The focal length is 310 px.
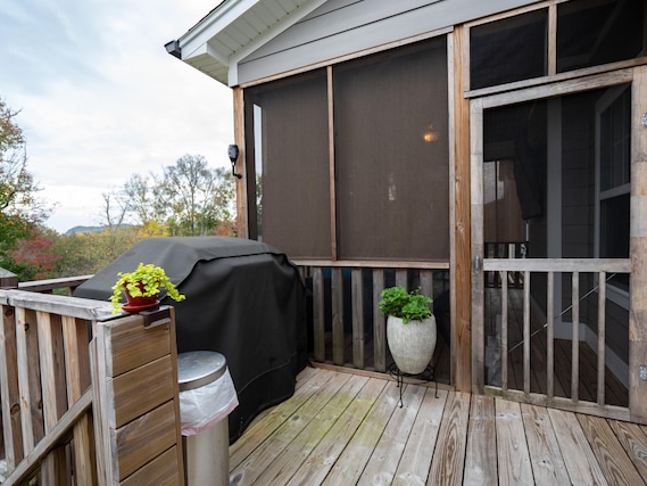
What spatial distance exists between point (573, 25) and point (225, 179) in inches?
407

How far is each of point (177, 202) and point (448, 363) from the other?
1062 centimetres

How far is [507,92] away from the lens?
216 cm

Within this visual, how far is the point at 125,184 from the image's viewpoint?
11.1 meters

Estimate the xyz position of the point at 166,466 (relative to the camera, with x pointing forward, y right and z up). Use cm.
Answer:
(118, -59, -84)

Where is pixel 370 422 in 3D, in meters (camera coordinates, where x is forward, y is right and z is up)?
(2.03, 0.31, -1.18)

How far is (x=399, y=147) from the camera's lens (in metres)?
2.56

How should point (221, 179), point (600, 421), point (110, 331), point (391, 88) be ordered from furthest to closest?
point (221, 179), point (391, 88), point (600, 421), point (110, 331)

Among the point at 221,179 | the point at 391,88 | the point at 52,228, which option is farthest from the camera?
the point at 221,179

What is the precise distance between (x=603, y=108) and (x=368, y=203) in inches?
65.9

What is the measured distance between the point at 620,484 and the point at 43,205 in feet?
37.6

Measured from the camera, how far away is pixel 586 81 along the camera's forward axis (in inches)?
76.7

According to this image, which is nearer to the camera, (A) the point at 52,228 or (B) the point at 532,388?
(B) the point at 532,388

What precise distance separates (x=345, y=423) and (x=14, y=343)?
1.92 metres

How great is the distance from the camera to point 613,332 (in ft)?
6.67

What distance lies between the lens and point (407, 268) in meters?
2.54

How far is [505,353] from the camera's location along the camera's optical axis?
2.27 meters

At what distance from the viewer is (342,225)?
2.82m

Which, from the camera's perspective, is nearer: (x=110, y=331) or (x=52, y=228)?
(x=110, y=331)

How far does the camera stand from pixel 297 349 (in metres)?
2.73

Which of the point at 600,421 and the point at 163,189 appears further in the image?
the point at 163,189

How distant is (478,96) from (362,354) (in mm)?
2277

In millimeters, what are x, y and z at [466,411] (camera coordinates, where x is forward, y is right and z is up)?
(2115, 991, -1162)
